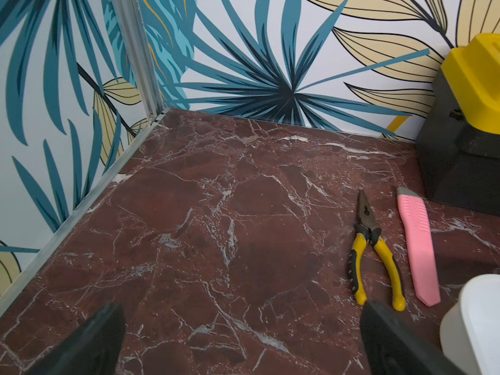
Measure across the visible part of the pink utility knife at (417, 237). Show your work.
Physical size ≈ 14.9 cm
Edges: (408, 189), (431, 306)
Apparent size = sqrt((431 - 408)^2 + (306 - 189)^2) = 119 px
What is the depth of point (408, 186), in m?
0.397
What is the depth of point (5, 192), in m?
0.323
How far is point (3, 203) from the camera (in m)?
0.323
